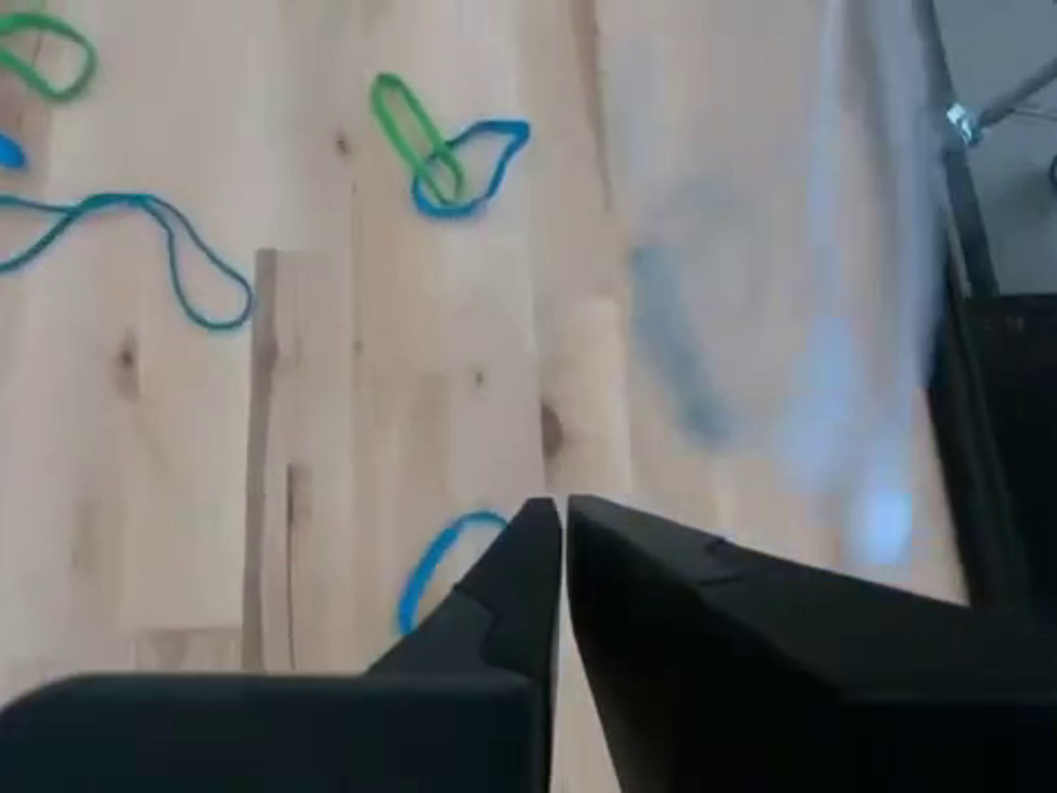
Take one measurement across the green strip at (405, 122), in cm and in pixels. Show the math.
Physical size ≈ 7.7 cm
Edge pixels: (376, 79), (458, 202)
Size in pixels = √((458 − 376)² + (202 − 79)²) = 148 px
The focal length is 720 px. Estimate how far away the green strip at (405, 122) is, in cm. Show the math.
Distance = focal length × physical size / size in pixels = 720 × 7.7 / 148 = 37.5 cm
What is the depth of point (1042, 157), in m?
1.521
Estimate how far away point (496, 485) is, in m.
0.324
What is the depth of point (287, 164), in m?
0.339
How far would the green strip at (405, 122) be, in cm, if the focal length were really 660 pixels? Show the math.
Distance = focal length × physical size / size in pixels = 660 × 7.7 / 148 = 34.3 cm
